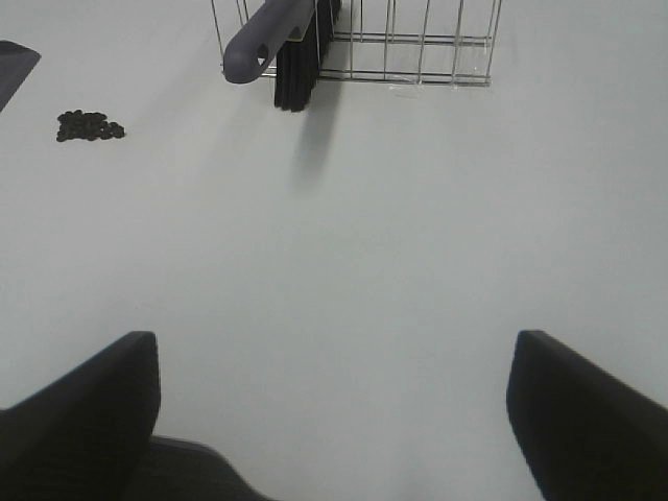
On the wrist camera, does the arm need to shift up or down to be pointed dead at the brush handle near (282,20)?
up
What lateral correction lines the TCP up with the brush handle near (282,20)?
left: 36 mm
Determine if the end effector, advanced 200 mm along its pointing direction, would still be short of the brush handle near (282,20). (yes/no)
yes
